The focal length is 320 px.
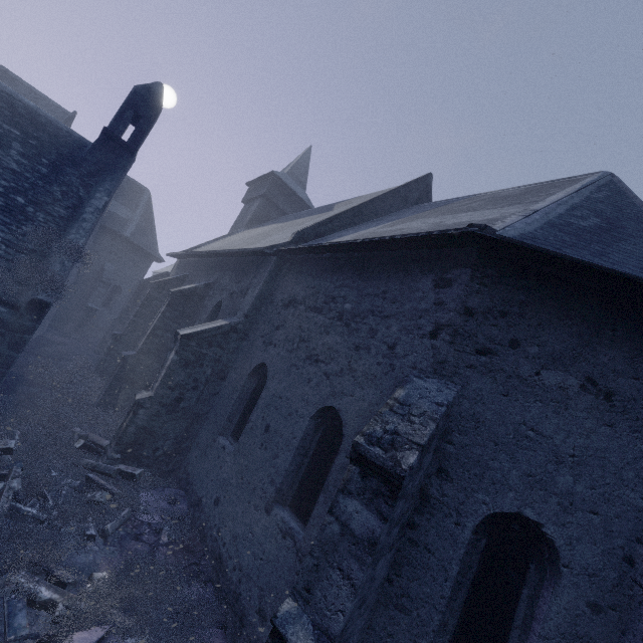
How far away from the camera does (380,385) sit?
515cm

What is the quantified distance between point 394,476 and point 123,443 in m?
7.34

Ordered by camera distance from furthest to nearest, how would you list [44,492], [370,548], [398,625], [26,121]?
[26,121]
[44,492]
[398,625]
[370,548]

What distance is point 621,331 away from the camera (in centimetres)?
434

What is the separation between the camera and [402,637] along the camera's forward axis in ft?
13.0

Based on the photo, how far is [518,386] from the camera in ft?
14.4

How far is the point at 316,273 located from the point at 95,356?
16853 millimetres

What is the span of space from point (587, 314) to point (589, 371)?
78cm

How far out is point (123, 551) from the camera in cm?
593

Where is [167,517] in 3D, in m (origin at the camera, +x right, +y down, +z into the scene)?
(-3.37, 4.30, 7.04)

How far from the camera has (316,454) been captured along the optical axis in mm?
5738

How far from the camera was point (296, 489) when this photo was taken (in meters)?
5.71

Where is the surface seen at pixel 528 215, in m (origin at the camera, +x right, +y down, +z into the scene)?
(3.56, -1.82, 5.51)

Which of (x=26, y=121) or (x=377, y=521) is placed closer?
(x=377, y=521)

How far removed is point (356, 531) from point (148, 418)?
6.72m

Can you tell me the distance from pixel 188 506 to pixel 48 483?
2.81 meters

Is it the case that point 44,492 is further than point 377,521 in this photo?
Yes

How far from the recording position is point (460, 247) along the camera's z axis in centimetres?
520

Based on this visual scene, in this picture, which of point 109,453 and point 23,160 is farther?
point 23,160

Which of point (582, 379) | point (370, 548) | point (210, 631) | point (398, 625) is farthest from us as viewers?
point (210, 631)

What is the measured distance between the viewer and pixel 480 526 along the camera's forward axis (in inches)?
164

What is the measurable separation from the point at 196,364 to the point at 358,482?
633 centimetres

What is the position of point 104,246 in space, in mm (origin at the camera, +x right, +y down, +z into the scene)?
(-14532, -5024, 21578)
